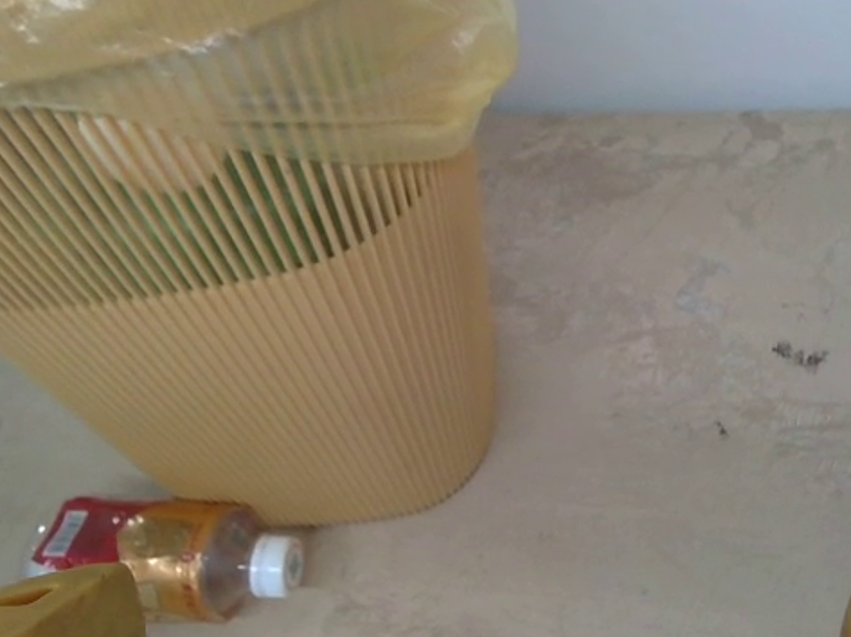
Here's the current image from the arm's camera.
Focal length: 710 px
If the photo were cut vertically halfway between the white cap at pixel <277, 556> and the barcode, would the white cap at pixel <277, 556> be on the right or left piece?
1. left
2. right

2.

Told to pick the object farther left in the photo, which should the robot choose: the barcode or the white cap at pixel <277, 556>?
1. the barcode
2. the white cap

1.

